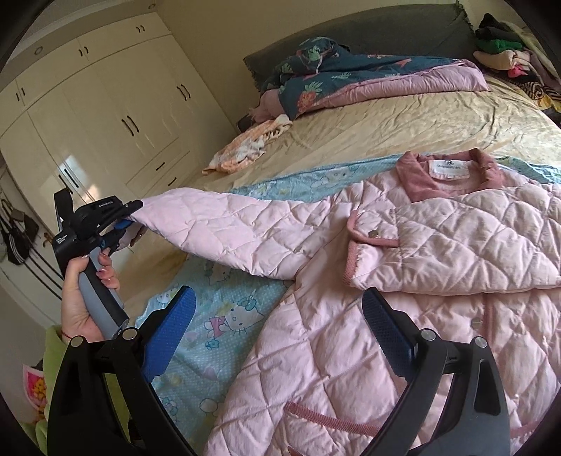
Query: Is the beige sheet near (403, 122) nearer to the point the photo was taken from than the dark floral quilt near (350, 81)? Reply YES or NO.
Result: YES
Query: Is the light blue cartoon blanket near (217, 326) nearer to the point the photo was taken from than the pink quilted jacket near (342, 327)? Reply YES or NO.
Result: NO
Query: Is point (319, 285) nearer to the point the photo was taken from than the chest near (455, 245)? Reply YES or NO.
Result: NO
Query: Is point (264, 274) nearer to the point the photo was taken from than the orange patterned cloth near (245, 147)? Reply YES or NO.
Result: YES
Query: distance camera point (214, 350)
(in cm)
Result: 31.5 centimeters
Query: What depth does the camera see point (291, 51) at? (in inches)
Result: 55.0 inches
